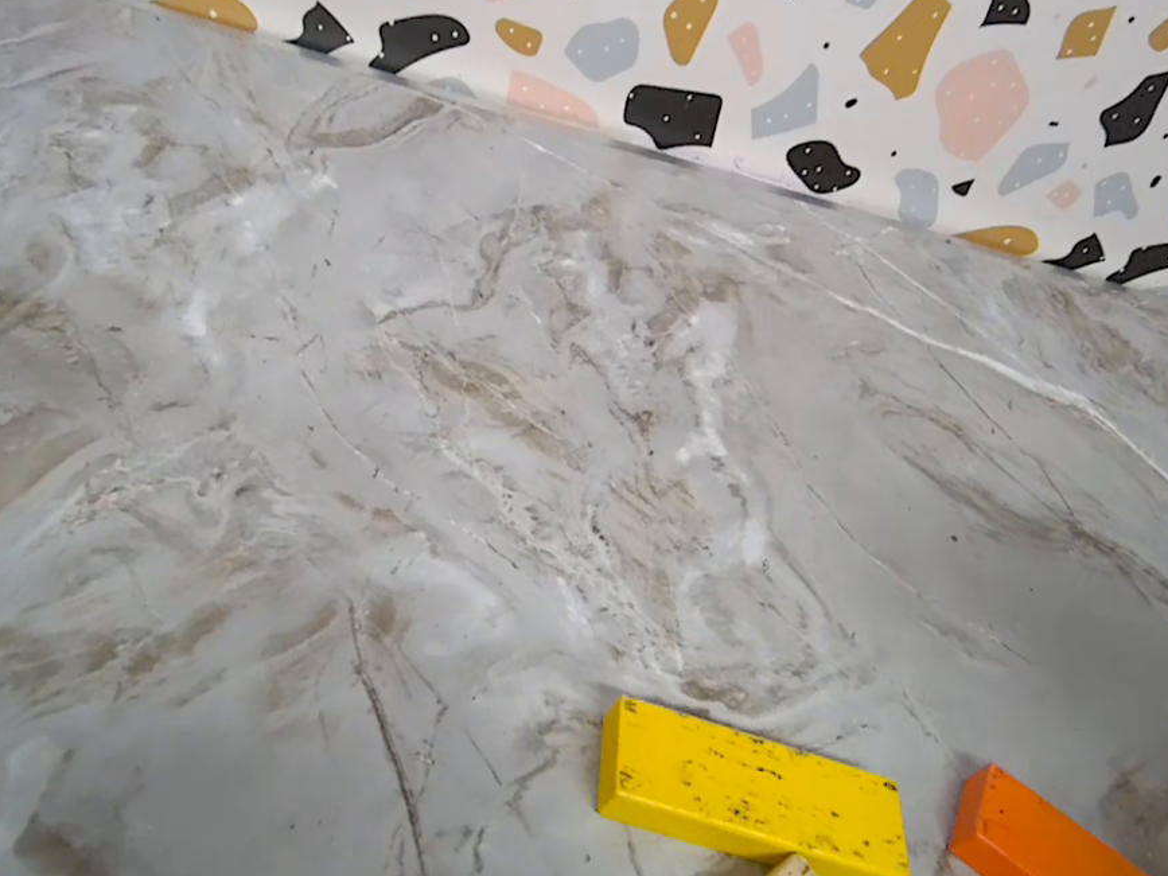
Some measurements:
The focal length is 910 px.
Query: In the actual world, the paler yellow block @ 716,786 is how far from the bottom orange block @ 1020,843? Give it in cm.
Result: 10.0 centimeters.
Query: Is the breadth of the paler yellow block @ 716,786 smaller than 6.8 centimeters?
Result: Yes.
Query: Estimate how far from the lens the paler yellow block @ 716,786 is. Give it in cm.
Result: 25.5 centimeters.
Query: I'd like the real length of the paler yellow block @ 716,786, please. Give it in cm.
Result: 9.3 centimeters.
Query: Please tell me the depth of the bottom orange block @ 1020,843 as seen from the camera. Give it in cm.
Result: 27.3 centimeters.
